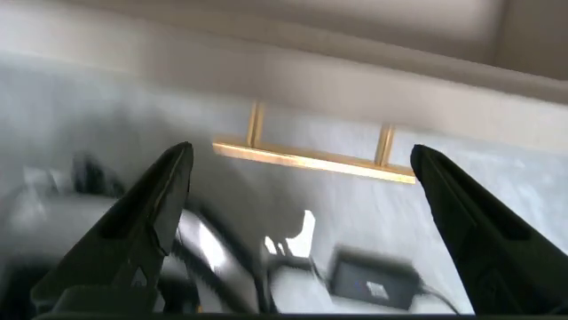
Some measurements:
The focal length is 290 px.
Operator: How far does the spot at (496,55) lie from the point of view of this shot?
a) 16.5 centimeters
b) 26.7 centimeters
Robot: b
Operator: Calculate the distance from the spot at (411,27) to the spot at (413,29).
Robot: 0.3 centimeters.
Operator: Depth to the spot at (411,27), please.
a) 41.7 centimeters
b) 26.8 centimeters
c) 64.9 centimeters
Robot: b
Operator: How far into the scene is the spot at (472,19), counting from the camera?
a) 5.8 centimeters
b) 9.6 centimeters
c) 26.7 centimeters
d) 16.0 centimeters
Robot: c
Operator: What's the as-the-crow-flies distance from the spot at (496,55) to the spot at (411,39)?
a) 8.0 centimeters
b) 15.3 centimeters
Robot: a
